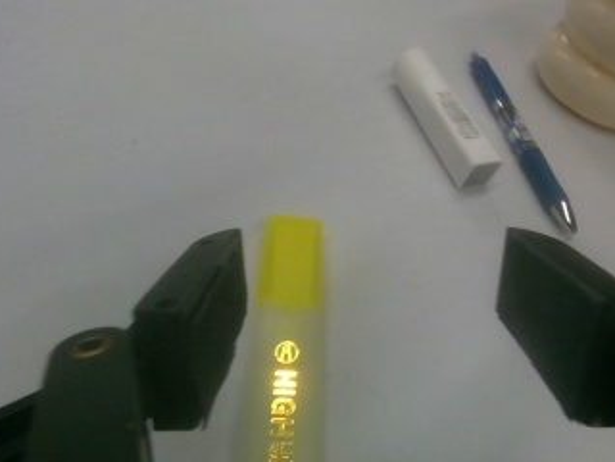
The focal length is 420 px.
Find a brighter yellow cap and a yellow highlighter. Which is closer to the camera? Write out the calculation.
Brighter yellow cap: at (291, 272), depth: about 15.5 cm
Yellow highlighter: at (283, 407), depth: about 13.0 cm
Depths: 13.0 < 15.5
Closer: yellow highlighter
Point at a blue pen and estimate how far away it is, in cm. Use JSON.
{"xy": [529, 154], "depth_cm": 22.7}
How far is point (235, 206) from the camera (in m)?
0.181
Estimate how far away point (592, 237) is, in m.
0.212
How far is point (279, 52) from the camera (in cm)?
25.3
